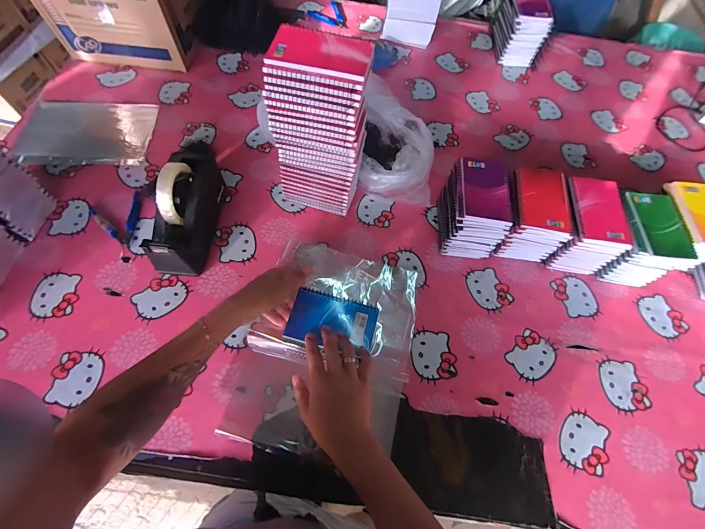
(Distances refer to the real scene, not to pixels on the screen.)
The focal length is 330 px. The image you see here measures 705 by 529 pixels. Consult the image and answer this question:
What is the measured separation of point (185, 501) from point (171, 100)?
1331 millimetres

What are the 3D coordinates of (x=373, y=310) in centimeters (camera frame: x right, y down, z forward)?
(3.3, 7.2, 52.3)

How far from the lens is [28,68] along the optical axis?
5.634ft

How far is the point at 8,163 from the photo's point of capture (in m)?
0.544

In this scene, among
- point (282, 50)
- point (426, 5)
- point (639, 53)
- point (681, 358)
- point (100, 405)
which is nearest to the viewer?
point (100, 405)

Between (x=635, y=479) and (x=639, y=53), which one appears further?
(x=639, y=53)

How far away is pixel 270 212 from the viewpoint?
26.20 inches

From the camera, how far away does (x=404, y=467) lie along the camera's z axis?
1.589 ft

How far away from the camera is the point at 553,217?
0.567 metres

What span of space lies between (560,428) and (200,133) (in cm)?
89.5

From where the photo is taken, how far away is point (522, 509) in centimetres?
47.7

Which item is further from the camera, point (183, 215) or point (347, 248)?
point (347, 248)

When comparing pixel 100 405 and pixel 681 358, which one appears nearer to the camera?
pixel 100 405

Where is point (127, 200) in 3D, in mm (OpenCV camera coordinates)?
(-441, -126, 655)

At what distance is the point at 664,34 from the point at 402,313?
2.131m

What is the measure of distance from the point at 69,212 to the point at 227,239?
1.022ft

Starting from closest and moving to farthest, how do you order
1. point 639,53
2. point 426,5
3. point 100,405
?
point 100,405 → point 426,5 → point 639,53

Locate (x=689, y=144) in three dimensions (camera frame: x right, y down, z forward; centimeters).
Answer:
(84.1, -30.0, 83.7)

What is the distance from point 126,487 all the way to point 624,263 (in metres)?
1.633

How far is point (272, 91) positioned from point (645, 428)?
765mm

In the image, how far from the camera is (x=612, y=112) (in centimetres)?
87.6

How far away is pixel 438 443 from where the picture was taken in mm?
501

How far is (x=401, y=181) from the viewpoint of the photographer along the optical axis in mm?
672
